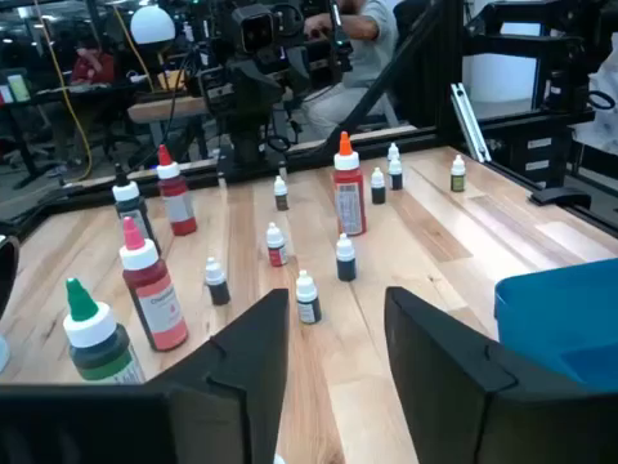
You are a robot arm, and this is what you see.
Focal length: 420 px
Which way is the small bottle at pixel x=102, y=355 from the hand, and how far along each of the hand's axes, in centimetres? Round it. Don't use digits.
thirteen centimetres left / ten centimetres down / eleven centimetres forward
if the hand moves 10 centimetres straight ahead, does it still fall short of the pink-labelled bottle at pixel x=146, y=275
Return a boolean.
true
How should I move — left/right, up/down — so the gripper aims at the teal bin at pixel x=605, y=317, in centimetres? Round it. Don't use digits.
twenty centimetres right / ten centimetres down
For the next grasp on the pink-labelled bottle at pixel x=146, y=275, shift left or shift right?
left
